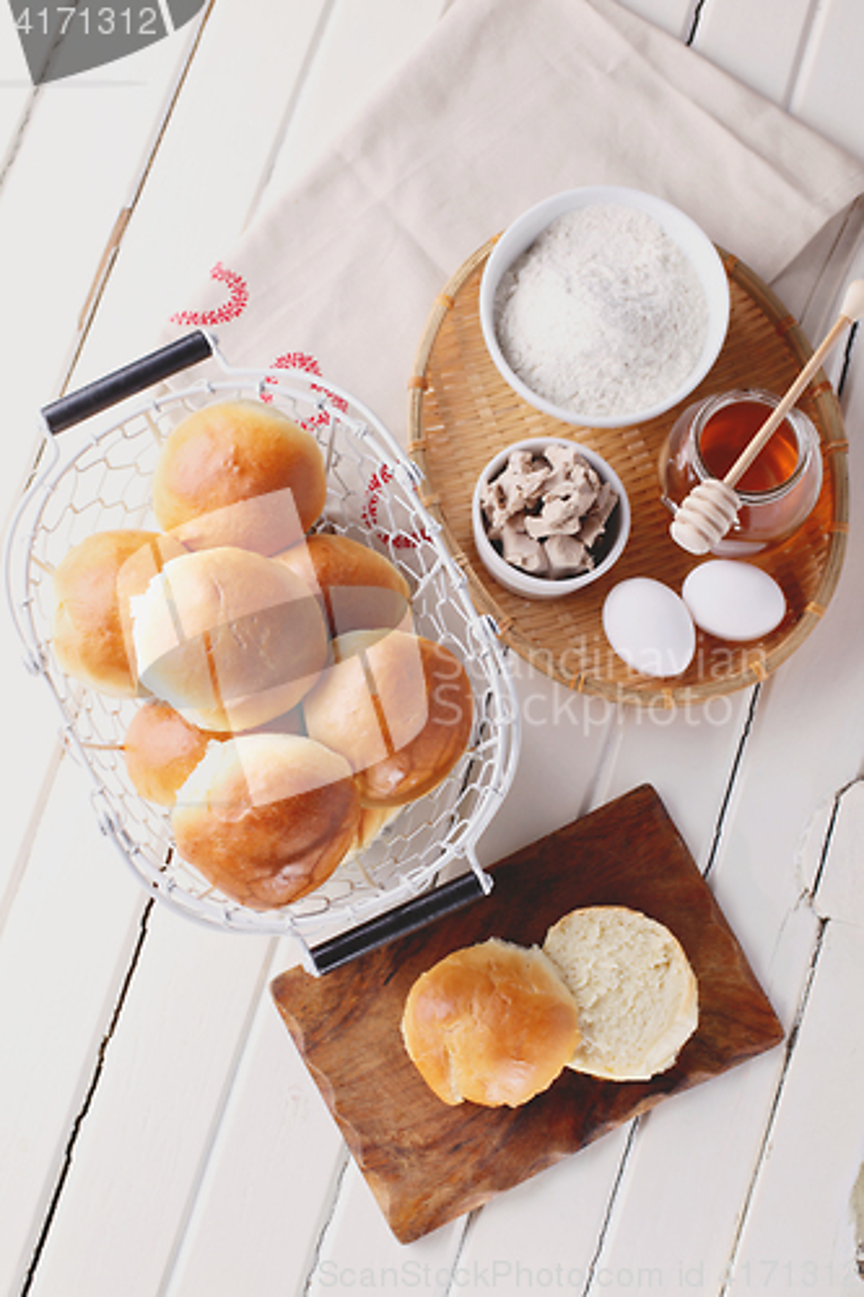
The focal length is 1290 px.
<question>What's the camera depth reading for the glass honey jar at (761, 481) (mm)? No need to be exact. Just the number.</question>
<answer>707</answer>
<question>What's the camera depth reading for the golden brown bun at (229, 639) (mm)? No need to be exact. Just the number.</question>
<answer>565</answer>
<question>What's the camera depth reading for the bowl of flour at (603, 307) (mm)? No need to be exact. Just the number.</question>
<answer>686</answer>
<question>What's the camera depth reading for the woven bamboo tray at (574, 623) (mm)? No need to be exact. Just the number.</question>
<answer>718</answer>
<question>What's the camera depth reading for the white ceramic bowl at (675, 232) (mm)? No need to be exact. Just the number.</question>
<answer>712</answer>
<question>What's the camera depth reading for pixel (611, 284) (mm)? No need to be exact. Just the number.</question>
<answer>694</answer>
